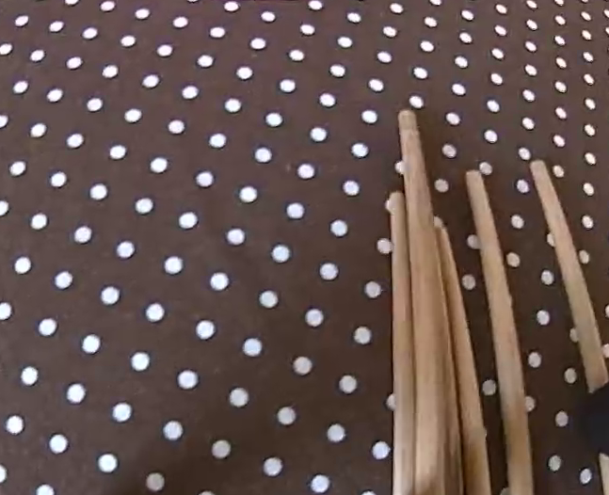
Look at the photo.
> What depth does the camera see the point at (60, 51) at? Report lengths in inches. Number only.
5.6
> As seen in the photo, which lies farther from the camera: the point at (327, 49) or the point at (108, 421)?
point at (327, 49)
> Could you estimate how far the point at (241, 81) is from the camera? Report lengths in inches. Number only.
5.7
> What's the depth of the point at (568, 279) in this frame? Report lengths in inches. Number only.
5.4
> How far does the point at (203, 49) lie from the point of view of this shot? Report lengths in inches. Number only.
5.8
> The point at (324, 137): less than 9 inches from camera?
Yes
